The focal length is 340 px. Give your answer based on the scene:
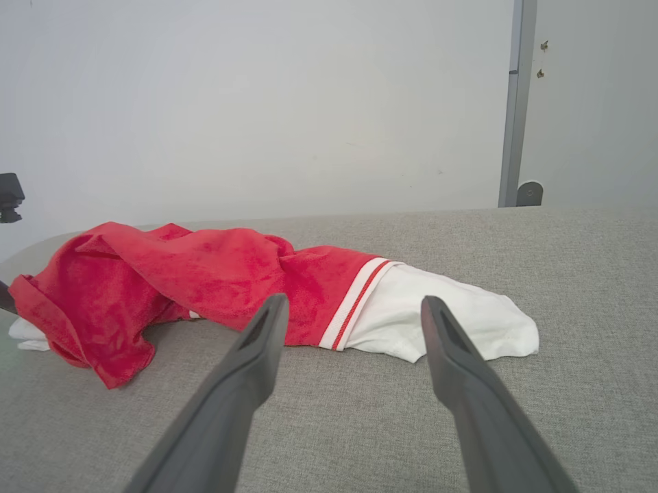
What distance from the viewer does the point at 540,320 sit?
0.786ft

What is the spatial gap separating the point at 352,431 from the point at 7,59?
939mm

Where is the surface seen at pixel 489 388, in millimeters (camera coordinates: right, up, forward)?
(35, -31, 72)

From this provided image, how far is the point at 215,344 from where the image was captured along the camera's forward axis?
28.9 cm

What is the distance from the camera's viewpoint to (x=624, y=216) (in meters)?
0.327

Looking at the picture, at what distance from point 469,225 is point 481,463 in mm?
327

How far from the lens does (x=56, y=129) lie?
762 mm

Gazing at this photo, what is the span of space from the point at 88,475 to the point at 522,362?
0.987ft

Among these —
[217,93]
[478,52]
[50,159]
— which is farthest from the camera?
[50,159]

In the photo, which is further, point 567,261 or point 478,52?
point 478,52

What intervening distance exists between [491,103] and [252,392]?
0.567 m

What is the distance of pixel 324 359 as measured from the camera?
0.833 ft

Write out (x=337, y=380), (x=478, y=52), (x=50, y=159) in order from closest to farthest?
(x=337, y=380)
(x=478, y=52)
(x=50, y=159)

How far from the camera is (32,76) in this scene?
0.686 m

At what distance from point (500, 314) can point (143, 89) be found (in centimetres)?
71.9

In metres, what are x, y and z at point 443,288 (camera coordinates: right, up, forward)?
(0.081, -0.030, 0.237)

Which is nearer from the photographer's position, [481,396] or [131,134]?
[481,396]

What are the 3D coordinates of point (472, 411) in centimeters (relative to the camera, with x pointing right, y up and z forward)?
(3.1, -3.5, 7.0)

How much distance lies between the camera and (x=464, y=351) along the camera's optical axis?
8.3cm

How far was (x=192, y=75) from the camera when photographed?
61.0 centimetres

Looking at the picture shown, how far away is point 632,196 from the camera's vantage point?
0.588 m

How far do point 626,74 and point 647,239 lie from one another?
0.373m
